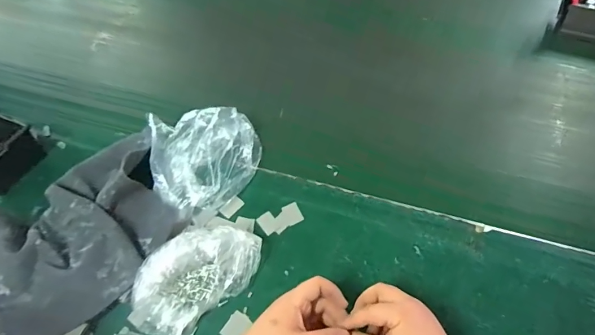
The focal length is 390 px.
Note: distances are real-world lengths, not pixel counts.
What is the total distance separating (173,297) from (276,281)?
4.99 inches

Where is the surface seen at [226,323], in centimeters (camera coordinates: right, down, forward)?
(-8.4, 19.2, 48.9)

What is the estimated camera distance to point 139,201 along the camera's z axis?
1.931ft

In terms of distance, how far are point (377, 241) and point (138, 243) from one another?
12.85 inches

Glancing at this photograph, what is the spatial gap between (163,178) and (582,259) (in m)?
0.569

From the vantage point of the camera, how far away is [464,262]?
18.76 inches

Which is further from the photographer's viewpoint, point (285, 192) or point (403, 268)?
point (285, 192)

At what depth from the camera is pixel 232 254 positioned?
1.711ft

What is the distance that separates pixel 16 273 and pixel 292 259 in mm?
328

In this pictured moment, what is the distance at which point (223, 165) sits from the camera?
1.875 ft

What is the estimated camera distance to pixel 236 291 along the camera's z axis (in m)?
0.508

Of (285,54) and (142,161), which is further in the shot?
(285,54)

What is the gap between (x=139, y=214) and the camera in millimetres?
576

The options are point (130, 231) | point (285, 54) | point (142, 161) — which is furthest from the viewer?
point (285, 54)

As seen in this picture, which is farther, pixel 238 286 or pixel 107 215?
pixel 107 215

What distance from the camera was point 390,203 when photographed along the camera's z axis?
1.775 feet

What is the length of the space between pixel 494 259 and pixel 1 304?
1.971 ft

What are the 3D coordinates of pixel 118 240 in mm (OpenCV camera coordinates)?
(-235, 99, 559)

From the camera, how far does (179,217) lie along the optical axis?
0.565 meters

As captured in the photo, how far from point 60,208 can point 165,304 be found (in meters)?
0.211

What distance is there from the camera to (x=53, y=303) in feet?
1.688

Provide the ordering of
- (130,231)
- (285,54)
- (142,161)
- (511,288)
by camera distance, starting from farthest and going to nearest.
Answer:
1. (285,54)
2. (142,161)
3. (130,231)
4. (511,288)

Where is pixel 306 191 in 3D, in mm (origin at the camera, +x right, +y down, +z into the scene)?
(17, 35, 577)
